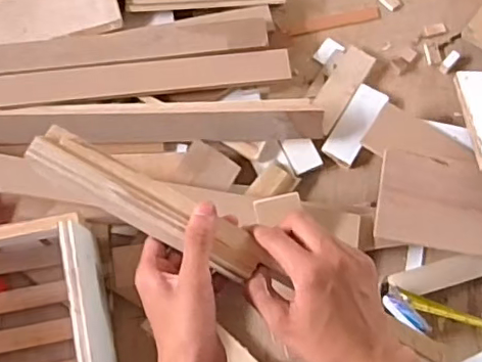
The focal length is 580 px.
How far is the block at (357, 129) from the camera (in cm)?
83.0
